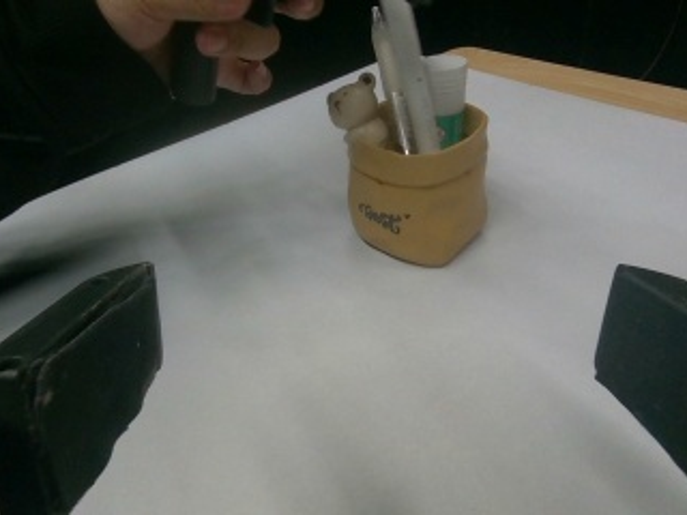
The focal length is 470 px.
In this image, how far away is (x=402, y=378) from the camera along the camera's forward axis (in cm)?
22.4

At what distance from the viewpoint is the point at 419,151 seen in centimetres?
25.9

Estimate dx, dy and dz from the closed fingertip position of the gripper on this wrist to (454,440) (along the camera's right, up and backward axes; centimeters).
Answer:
(4.1, -7.0, -8.4)

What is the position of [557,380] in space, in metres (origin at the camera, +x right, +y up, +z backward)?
(0.095, -0.055, -0.210)

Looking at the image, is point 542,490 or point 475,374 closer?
point 542,490

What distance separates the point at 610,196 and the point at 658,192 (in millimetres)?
27

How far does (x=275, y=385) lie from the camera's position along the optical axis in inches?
9.19

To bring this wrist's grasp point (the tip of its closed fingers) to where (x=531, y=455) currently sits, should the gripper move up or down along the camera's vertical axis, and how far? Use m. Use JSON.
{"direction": "down", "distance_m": 0.072}

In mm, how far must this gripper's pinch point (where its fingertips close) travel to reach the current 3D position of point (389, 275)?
170

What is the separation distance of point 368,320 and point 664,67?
148.0 cm

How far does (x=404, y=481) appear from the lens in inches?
7.35

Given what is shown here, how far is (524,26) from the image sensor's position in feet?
4.725

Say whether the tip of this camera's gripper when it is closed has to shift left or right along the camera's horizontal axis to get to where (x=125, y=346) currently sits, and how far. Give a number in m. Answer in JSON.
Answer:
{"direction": "left", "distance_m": 0.040}

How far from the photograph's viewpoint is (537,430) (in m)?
0.194

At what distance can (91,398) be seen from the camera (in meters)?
0.065

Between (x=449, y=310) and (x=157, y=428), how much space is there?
0.160 m

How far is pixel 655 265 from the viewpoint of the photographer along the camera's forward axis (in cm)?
25.3

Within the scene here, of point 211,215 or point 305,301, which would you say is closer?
point 305,301

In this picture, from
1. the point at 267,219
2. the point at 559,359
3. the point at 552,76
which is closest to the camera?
the point at 559,359

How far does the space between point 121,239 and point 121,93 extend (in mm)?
146

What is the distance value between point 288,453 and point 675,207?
26.4cm

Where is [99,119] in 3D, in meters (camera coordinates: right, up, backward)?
(-0.139, 0.079, -0.261)

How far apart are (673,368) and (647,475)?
135 mm

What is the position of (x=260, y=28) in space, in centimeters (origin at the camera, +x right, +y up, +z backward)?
(-4.3, 11.9, -24.0)

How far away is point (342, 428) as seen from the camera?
8.25 inches

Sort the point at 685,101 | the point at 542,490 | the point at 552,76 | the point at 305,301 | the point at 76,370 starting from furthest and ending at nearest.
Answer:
the point at 552,76 > the point at 685,101 > the point at 305,301 > the point at 542,490 > the point at 76,370
